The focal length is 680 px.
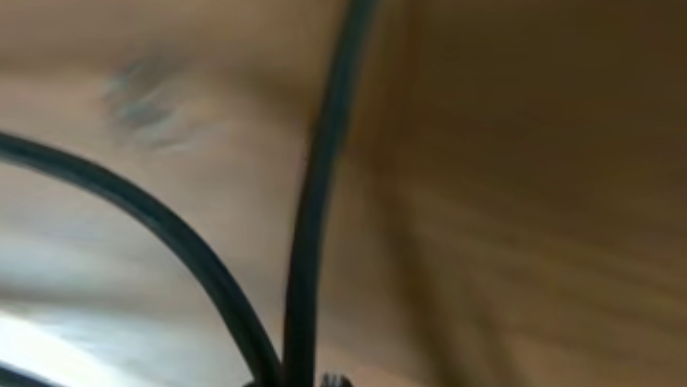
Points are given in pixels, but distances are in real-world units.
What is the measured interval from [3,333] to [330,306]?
6.3cm

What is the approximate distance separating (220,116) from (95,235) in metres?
0.032

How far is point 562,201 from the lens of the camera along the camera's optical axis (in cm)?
13.2

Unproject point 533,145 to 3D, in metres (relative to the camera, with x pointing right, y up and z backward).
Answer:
(0.035, 0.009, -0.130)

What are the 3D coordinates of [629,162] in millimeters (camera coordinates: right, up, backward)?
(54, 6, -132)

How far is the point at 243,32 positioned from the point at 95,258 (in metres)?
0.050

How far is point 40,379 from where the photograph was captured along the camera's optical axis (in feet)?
0.414

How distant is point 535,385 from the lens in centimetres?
13.7

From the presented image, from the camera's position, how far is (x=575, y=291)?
0.444 ft

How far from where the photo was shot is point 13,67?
0.386 feet

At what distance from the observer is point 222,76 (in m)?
0.122

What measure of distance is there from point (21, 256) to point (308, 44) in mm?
66

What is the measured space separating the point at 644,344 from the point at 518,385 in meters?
0.026

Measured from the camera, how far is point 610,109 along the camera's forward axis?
0.428ft

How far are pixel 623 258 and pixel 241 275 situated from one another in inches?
2.90

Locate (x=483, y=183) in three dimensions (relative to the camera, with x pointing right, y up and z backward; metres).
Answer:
(0.026, 0.002, -0.130)

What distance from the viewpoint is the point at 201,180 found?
12.4cm

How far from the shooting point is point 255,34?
121 millimetres
